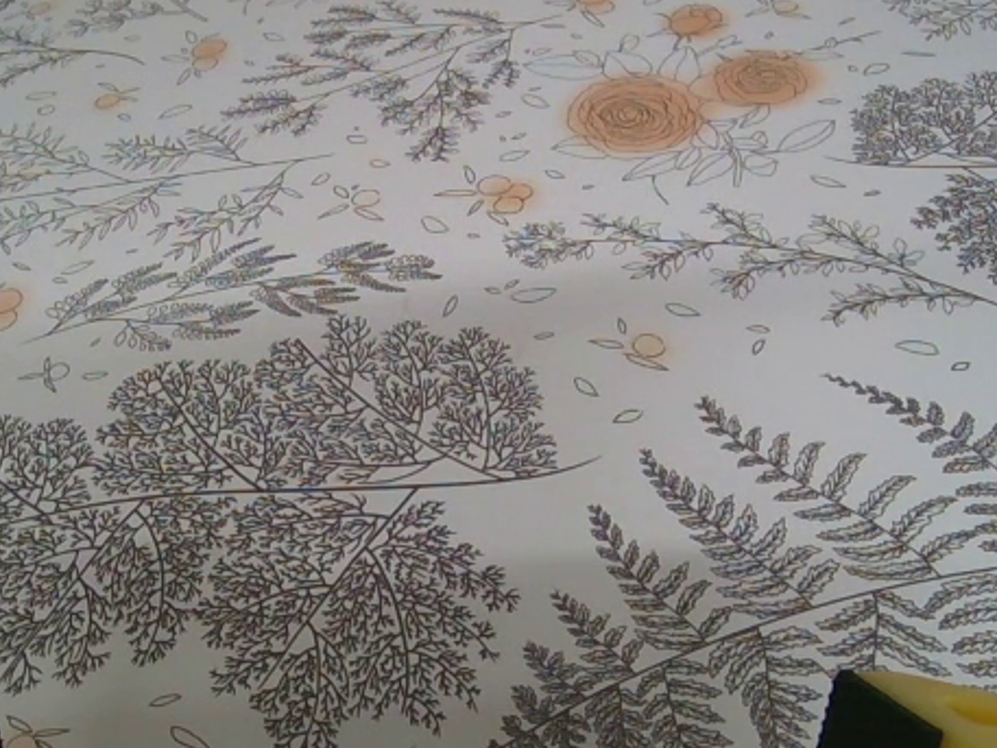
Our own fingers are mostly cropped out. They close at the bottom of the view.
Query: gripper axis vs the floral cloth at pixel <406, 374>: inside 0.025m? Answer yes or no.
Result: yes
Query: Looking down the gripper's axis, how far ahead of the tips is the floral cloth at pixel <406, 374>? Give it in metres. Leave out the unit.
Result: 0.119
